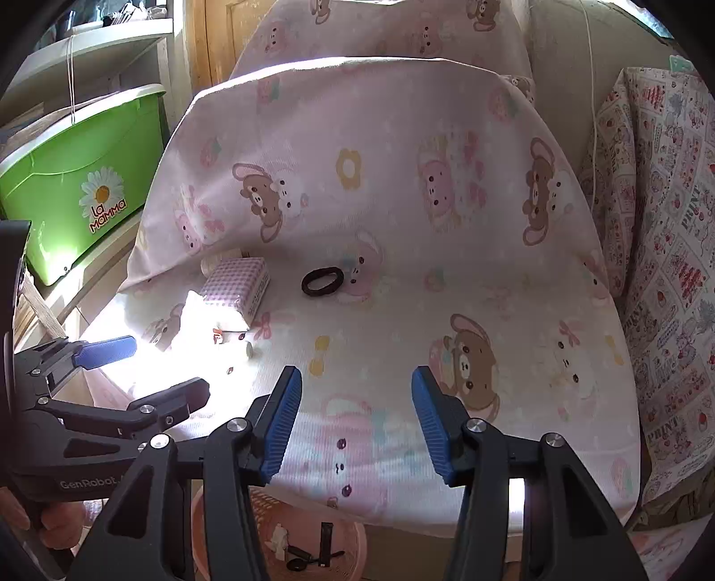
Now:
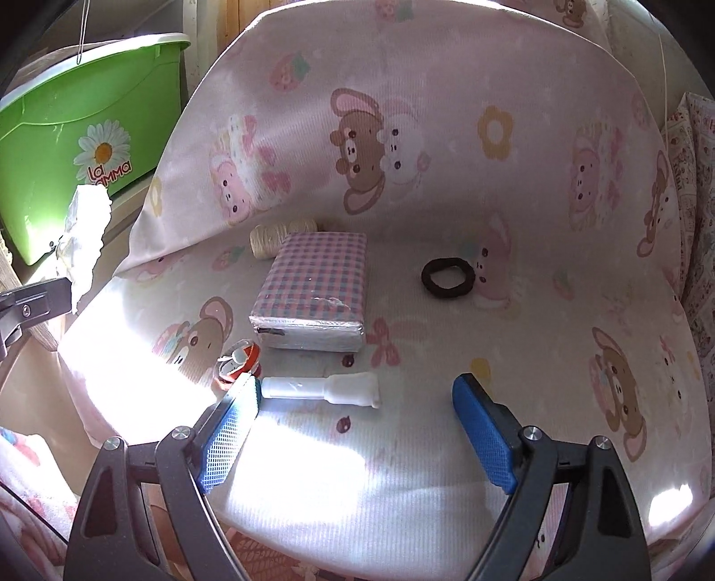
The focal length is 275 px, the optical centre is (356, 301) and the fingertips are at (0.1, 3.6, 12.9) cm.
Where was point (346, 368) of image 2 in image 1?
[239, 341]
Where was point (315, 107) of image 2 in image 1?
[224, 178]
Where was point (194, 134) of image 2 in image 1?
[162, 196]
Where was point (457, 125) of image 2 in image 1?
[321, 169]
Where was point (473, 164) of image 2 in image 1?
[335, 196]
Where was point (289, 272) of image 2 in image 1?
[211, 286]
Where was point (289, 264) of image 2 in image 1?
[212, 281]
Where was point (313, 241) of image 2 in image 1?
[230, 265]
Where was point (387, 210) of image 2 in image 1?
[286, 238]
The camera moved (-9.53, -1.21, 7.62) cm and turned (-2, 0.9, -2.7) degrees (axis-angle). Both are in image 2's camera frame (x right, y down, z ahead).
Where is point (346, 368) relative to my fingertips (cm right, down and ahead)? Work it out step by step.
Same point in image 1: (239, 341)
Lens distortion: too large to triangulate
Estimated depth ≈ 13.2 cm
Right of the camera = (x − centre x) × depth / focal length = (346 − 356) × 13.2 / 275 = -0.5 cm
Down from the camera = (y − centre y) × depth / focal length = (368 − 301) × 13.2 / 275 = 3.2 cm
From the fingertips = (right, down, depth) − fingertips = (-0.5, 3.2, 13.2) − (0.1, 3.6, 12.9) = (-0.6, -0.4, 0.3) cm
Between the fingers? yes
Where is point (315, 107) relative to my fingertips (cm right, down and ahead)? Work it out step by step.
Same point in image 1: (224, 178)
Lens distortion: too large to triangulate
Estimated depth ≈ 13.5 cm
Right of the camera ≈ -2.5 cm
Down from the camera ≈ -11.8 cm
From the fingertips = (right, down, depth) − fingertips = (-2.5, -11.8, 13.5) − (0.1, 3.6, 12.9) = (-2.6, -15.4, 0.6) cm
Between the fingers? no
